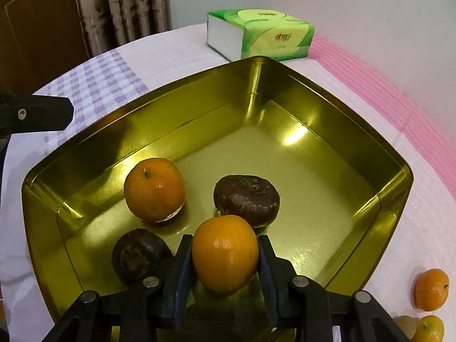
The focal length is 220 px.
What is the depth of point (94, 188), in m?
0.151
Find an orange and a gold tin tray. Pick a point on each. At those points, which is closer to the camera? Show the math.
Orange: at (225, 249), depth ≈ 9.4 cm
Gold tin tray: at (252, 116), depth ≈ 19.6 cm
Comparison: 9.4 < 19.6
Closer to the camera: orange
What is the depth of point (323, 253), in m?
0.134
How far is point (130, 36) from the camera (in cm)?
76.2
